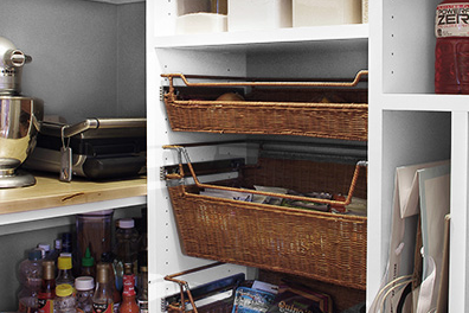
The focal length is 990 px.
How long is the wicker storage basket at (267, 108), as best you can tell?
45.8 cm

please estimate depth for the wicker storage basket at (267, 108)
217.2 cm

